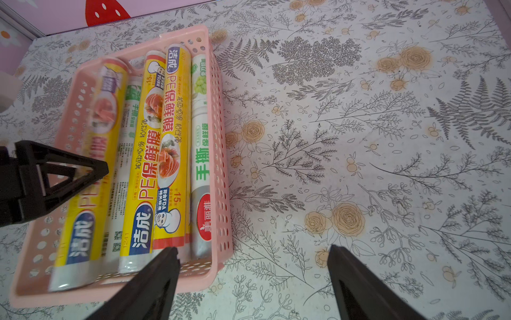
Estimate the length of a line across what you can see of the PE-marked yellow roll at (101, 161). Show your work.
Real size ~ 31.8 cm
Endpoints: (72, 288), (124, 63)
Size in pixels = sqrt((124 - 72)**2 + (288 - 63)**2) = 231 px
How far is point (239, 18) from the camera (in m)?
0.403
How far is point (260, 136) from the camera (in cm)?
29.7
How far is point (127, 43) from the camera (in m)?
0.461
